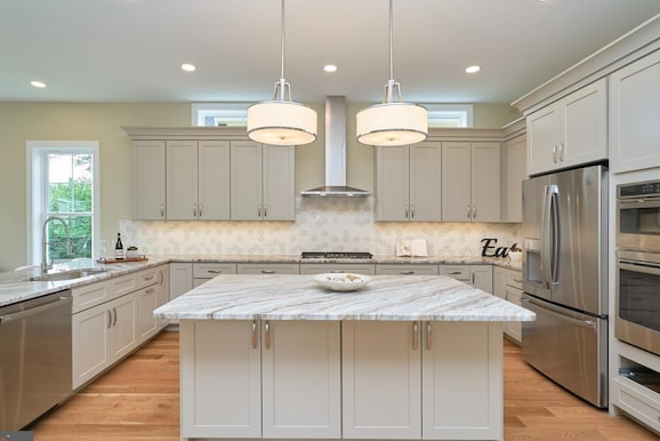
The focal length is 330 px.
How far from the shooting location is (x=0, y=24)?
2446mm

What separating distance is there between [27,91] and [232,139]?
2.49 metres

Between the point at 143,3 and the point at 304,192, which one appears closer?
the point at 143,3

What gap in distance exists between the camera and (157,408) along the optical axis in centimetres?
232

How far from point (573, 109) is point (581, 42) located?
0.85 m

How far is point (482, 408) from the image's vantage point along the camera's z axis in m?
1.84

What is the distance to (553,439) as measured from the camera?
207 cm

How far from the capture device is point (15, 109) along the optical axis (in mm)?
4098

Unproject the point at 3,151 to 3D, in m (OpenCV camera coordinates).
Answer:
(-4.23, -0.90, 4.10)

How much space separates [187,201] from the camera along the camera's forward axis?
4.02 m

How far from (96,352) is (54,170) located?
3042 millimetres

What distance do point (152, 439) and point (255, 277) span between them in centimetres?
115

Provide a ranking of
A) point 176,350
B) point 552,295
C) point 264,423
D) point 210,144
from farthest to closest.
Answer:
point 210,144 > point 176,350 > point 552,295 > point 264,423

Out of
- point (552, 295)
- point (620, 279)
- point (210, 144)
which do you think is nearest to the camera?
point (620, 279)

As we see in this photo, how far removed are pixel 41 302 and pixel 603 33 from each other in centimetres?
458

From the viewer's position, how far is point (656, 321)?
6.47 feet

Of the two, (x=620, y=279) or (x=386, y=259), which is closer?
(x=620, y=279)

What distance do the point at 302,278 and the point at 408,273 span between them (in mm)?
1695

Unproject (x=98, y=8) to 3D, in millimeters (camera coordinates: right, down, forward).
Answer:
(-1669, -1528, 2275)

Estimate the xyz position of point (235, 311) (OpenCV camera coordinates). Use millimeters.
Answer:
(-445, 426, 1539)

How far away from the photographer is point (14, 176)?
13.5 feet

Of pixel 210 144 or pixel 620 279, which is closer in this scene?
pixel 620 279

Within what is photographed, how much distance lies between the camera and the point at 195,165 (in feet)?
13.1
